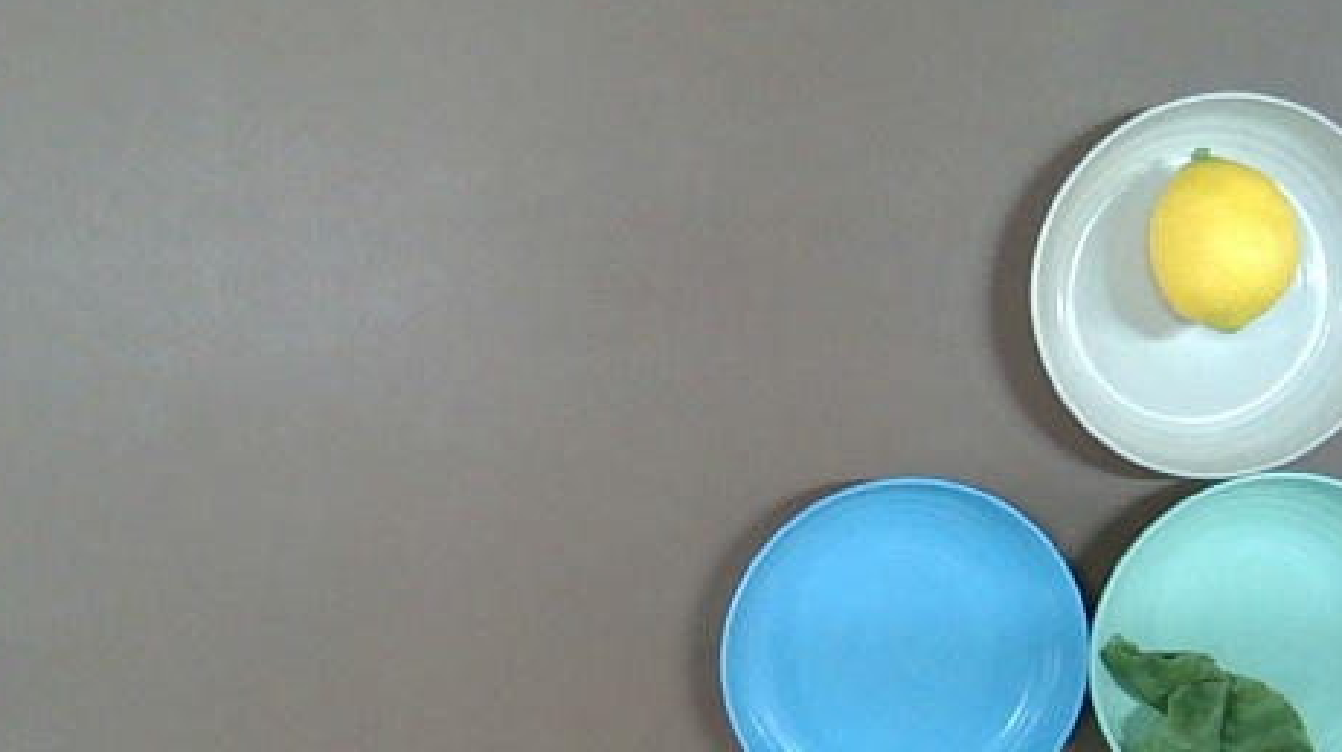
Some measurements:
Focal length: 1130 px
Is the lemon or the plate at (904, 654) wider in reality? plate
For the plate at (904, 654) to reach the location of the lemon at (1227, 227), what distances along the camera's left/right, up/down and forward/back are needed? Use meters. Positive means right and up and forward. 0.134, 0.217, -0.084
